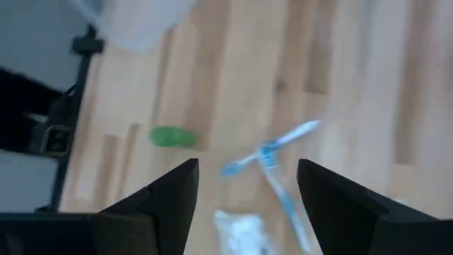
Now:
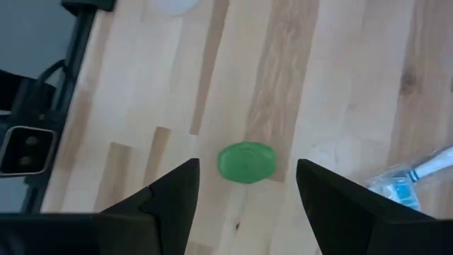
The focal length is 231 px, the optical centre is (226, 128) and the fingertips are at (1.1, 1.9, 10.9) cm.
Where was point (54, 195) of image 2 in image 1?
[71, 173]
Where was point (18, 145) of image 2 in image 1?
[51, 138]
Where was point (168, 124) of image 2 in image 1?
[138, 121]
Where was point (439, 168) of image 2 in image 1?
[293, 138]
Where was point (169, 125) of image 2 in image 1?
[138, 121]
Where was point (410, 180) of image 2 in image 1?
[275, 145]
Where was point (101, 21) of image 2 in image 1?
[96, 59]
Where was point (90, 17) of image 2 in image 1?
[87, 58]
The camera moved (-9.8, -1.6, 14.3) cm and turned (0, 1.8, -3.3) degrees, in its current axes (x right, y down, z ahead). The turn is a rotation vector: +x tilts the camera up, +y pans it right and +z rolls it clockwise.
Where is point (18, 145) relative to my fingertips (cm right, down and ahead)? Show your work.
Match in image 1: (51, 138)
Lens distortion: small
Without the rotation = (51, 138) rotated by (0, -1.8, 3.3) degrees = (39, 128)
Shift in x = 39 - 18 = 21 px
Pixels from centre = 39 - 226 = -187 px
Depth = (focal length · move right - pixels from centre · move ahead) / shift = (231 · (-9.8) - (-187) · 14.3) / 21 = (-2263.8 - (-2674.1)) / 21 = 410.3 / 21 = 19.5 cm
Right of the camera ≈ -17.9 cm
Down from the camera ≈ 1.5 cm
Offset = (right, down, depth) - fingertips = (-17.9, 1.5, 19.5) - (1.1, 1.9, 10.9) = (-19.0, -0.4, 8.6) cm
Would closing now pinch that exact spot? no
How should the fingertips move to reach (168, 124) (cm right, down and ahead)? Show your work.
Match in image 1: (138, 121)
Lens distortion: small
Without the rotation = (138, 121) rotated by (0, -1.8, 3.3) degrees = (130, 116)
Shift in x = 130 - 168 = -38 px
Pixels from centre = 130 - 226 = -96 px
Depth = (focal length · move right - pixels from centre · move ahead) / shift = (231 · (-9.8) - (-96) · 14.3) / (-38) = (-2263.8 - (-1372.8)) / (-38) = -891 / (-38) = 23.4 cm
Right of the camera = (x - centre x) · depth / focal length = (168 - 226) · 23.4 / 231 = -5.9 cm
Down from the camera = (y - centre y) · depth / focal length = (124 - 128) · 23.4 / 231 = -0.4 cm
Offset = (right, down, depth) - fingertips = (-5.9, -0.4, 23.4) - (1.1, 1.9, 10.9) = (-7.0, -2.3, 12.5) cm
Would closing now pinch that exact spot? no
